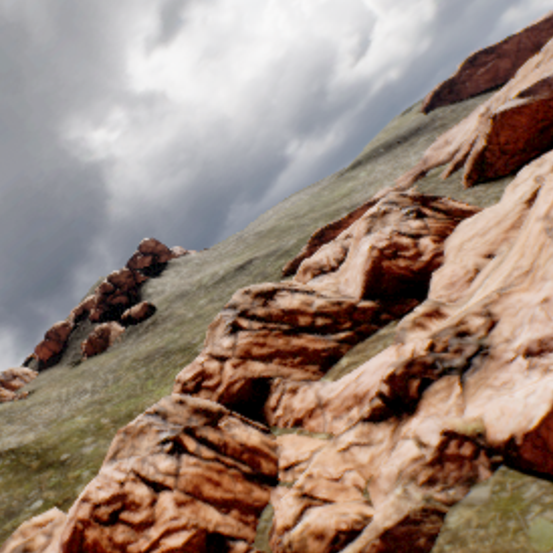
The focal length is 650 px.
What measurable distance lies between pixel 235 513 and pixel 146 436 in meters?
6.91

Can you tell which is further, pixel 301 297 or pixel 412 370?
pixel 301 297

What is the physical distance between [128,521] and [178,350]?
41.2 meters

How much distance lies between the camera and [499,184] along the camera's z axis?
214 feet

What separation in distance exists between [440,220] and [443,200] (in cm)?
401

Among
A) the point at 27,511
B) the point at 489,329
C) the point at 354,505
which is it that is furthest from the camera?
the point at 27,511

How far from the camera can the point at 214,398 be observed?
46.8 metres

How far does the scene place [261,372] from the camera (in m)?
46.9

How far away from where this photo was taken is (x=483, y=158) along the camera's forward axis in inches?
2703

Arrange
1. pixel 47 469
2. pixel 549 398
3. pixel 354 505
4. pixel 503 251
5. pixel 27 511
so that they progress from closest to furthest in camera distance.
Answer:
pixel 549 398, pixel 354 505, pixel 503 251, pixel 27 511, pixel 47 469

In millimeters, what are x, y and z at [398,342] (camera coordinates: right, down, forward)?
(6555, 3720, 40142)

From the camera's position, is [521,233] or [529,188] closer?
[521,233]

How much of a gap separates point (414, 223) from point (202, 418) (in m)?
25.3

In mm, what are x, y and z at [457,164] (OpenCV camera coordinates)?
(18787, -12458, 76392)

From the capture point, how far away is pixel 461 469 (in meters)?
29.3

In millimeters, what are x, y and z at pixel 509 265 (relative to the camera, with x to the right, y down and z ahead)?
(12126, -714, 38988)

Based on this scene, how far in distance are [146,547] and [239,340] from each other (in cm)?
2090

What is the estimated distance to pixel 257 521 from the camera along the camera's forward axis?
3417 centimetres

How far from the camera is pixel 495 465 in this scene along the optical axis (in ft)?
95.2

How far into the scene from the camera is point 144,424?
3824cm

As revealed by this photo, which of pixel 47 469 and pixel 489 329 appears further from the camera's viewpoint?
pixel 47 469

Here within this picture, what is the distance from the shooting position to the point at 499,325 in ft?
116

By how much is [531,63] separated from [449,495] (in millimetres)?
60367
